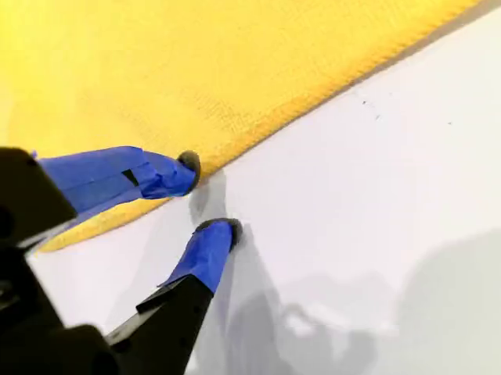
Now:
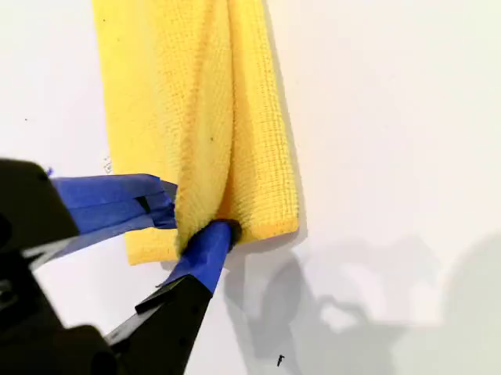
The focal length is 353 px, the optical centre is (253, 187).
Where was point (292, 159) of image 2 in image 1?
hidden
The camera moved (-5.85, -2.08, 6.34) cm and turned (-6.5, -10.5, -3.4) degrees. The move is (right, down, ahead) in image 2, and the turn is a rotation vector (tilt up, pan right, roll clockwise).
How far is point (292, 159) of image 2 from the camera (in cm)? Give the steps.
In image 1: hidden, so can't triangulate
Depth by eye ≈ 15.0 cm
